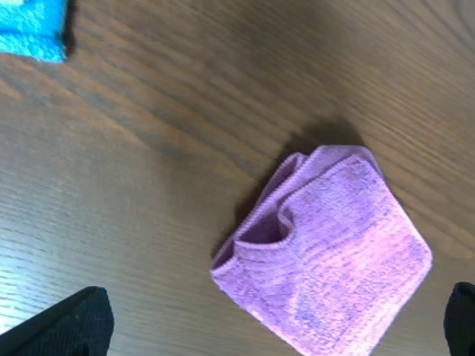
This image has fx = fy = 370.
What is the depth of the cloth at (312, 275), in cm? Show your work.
Actual size ≈ 13.3 cm
Opposite edges: (273, 331), (382, 179)
Size in pixels = √((382 - 273)² + (331 - 179)²) = 187 px
Distance = focal length · actual size / size in pixels = 370 · 13.3 / 187 = 26.3 cm
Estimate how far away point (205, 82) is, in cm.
25.7
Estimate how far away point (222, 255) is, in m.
0.257
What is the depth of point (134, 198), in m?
0.238
